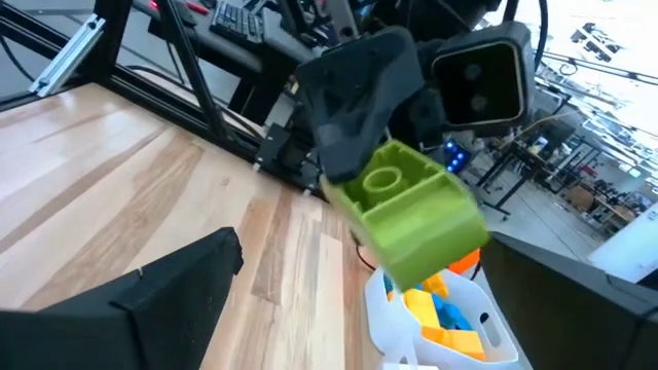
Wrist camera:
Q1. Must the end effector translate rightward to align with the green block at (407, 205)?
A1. yes

